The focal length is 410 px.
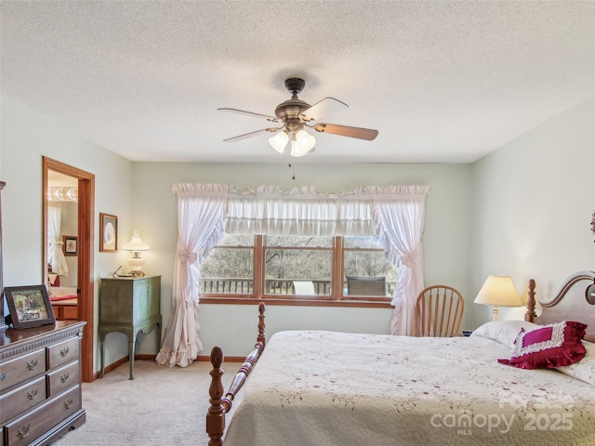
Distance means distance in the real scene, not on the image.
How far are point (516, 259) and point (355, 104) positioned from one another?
2209mm

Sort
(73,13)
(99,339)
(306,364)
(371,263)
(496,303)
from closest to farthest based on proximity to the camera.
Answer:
(73,13), (306,364), (496,303), (99,339), (371,263)

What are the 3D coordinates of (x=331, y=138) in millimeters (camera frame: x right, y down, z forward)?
(334, -828, 3990)

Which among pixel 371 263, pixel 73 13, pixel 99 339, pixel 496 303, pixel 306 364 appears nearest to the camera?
pixel 73 13

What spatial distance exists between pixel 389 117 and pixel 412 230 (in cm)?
201

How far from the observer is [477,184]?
4.87 metres

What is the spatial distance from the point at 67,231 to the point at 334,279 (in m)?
3.75

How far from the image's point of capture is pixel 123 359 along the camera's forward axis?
16.0 ft

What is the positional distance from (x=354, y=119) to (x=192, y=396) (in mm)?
2970

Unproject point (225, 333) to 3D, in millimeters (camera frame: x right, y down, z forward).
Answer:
(-903, 1381, 5082)

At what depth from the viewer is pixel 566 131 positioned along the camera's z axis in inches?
122

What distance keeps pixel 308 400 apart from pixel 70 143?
10.6 feet

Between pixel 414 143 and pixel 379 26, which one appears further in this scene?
pixel 414 143

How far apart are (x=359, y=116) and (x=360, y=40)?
1211 millimetres

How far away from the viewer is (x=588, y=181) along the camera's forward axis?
2863 millimetres

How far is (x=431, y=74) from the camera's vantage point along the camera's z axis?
2502 mm

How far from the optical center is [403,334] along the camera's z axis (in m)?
4.84

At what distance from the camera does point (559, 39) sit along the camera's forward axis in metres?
2.06

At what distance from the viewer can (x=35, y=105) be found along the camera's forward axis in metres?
3.15

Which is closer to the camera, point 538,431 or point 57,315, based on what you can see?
point 538,431

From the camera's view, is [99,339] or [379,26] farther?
[99,339]

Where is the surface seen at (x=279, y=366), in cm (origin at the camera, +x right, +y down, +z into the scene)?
(-12, 92, 259)

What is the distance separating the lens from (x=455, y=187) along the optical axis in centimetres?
506
